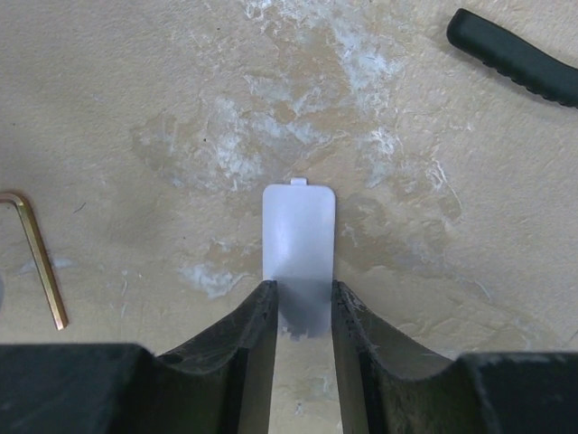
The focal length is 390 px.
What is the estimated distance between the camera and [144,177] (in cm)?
15.4

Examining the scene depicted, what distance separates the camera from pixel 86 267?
0.17 m

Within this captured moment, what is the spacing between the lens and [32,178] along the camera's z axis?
15.9 centimetres

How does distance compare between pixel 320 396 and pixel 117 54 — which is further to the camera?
pixel 320 396

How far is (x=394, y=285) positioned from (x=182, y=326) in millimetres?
92

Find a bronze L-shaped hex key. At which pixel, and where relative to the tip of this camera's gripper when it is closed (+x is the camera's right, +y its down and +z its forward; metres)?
(32, 245), offset (-0.111, -0.016, 0.016)

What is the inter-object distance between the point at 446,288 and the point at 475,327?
22mm

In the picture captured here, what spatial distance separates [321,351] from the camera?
6.60 inches

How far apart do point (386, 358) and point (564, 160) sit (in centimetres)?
11.2

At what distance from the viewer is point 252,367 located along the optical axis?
0.08 meters

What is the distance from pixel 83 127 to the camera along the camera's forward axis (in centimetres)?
15.1

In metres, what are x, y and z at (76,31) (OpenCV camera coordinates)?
(-0.075, -0.065, 0.141)

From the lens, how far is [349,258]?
6.08 inches

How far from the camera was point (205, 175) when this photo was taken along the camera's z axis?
0.496ft

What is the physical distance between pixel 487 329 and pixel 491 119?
3.33 inches

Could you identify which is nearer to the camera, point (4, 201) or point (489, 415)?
point (489, 415)

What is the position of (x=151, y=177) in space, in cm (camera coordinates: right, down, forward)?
(-5.3, -1.5, 15.4)

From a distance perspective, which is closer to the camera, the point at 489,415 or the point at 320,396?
the point at 489,415
